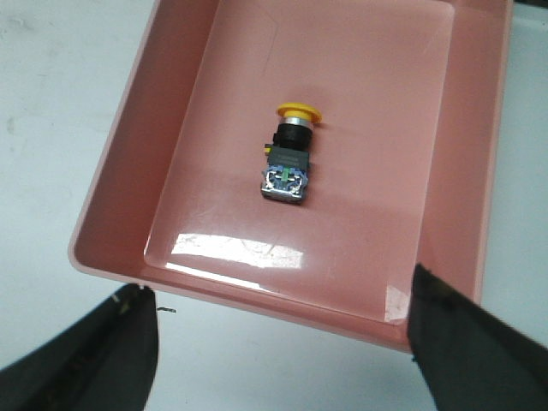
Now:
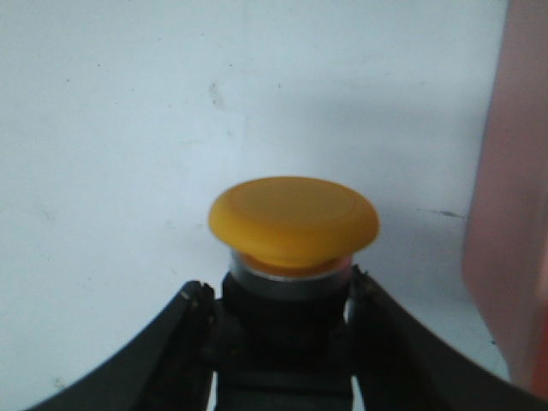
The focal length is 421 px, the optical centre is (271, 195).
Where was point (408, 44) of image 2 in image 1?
hidden
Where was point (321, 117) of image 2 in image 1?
[74, 146]
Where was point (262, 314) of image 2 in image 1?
moved
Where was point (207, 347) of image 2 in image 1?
on the gripper
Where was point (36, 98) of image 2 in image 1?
out of view
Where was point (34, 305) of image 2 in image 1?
out of view
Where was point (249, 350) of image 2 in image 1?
moved
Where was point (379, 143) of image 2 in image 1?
hidden
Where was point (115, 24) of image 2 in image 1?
out of view
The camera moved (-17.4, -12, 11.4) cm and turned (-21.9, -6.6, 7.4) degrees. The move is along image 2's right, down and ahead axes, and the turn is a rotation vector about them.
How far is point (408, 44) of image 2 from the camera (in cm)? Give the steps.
Same point in image 1: hidden, so can't triangulate
Depth by eye ≈ 22.6 cm
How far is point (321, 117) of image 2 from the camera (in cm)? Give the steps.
Same point in image 1: (74, 146)
Lens distortion: small
Corrected for the turn = (74, 146) rotated by (21.9, 6.6, -7.4) degrees = (97, 0)
Parallax in x = 97 - 321 = -224 px
Pixels from centre = 97 - 271 = -174 px
Depth = (focal length · move right - pixels from centre · move ahead) / parallax = (421 · (-17.4) - (-174) · 11.4) / (-224) = (-7325.4 - (-1983.6)) / (-224) = -5341.8 / (-224) = 23.8 cm
